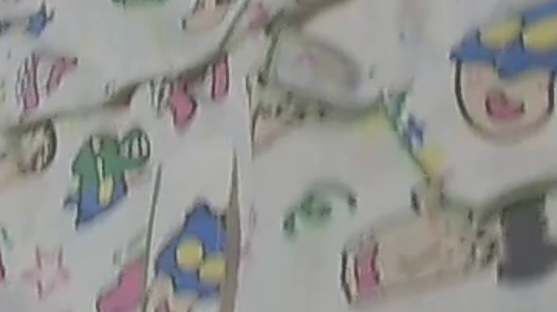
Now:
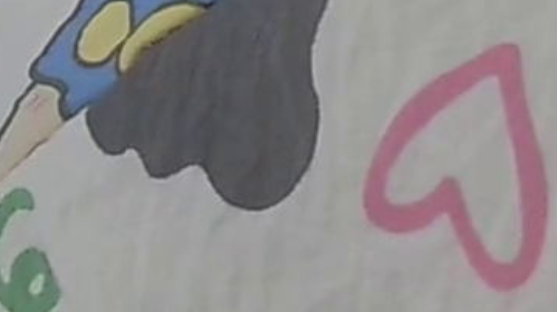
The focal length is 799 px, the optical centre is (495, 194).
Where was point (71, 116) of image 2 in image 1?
out of view
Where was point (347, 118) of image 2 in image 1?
out of view
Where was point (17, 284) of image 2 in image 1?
out of view
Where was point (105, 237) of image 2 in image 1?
out of view
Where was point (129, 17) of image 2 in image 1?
out of view
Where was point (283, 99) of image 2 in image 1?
out of view
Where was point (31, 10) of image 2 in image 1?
out of view
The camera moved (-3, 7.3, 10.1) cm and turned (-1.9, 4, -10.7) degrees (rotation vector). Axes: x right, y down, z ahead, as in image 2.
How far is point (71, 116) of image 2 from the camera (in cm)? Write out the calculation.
In image 1: out of view, so can't triangulate
Depth ≈ 9.7 cm
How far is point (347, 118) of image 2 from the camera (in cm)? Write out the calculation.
In image 1: out of view, so can't triangulate
Depth ≈ 8.5 cm
